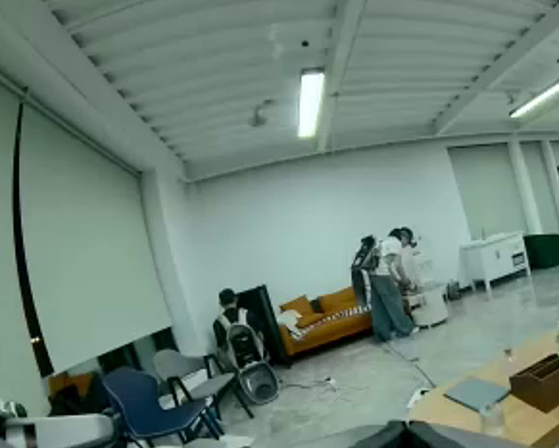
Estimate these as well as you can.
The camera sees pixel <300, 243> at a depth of 4.385 m.
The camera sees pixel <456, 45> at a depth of 2.476 m.
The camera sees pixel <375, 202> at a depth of 4.433 m.
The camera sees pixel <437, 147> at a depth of 4.597 m.
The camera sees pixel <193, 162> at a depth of 4.531 m.
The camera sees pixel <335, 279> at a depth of 4.245 m.
